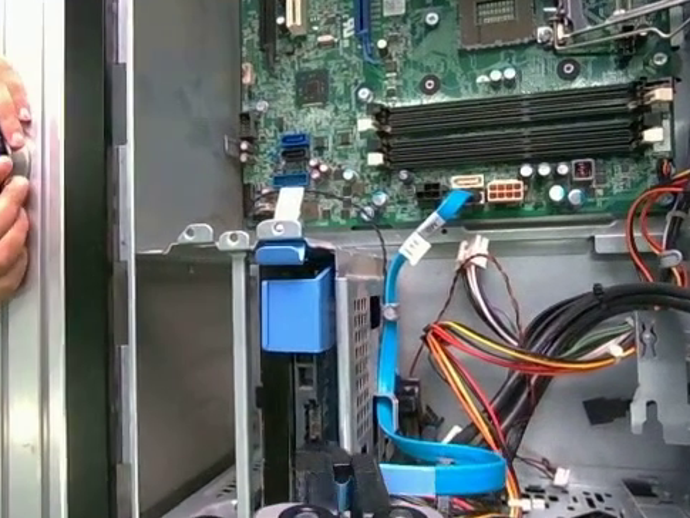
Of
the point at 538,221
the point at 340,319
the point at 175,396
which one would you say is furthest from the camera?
the point at 538,221

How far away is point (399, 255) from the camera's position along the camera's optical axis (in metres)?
0.286

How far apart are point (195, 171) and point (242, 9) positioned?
130 millimetres

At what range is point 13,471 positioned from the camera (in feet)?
1.377

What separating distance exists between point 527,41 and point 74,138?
0.246 m

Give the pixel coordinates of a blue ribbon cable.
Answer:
(387, 356)

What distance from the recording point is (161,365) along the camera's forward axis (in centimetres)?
26.5

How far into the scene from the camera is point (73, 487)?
0.672ft

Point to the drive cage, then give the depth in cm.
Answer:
(296, 382), 20.6 cm

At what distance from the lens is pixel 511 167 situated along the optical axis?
32.2 centimetres

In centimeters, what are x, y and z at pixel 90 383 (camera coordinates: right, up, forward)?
(-9.6, -4.7, 20.5)

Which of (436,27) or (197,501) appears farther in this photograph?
(436,27)

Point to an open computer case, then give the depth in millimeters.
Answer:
(187,97), 302 millimeters

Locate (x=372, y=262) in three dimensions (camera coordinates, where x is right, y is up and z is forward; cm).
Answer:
(1.3, -0.2, 27.2)

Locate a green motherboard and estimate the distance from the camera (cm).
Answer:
(481, 54), 32.8 cm

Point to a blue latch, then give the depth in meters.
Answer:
[296,309], 0.203 meters

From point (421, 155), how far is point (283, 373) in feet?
0.566

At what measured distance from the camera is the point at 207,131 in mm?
323

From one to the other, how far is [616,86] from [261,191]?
0.685 feet

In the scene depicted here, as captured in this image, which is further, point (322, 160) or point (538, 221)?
point (322, 160)

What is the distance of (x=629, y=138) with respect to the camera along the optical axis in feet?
0.990

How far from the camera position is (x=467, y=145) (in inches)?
12.76
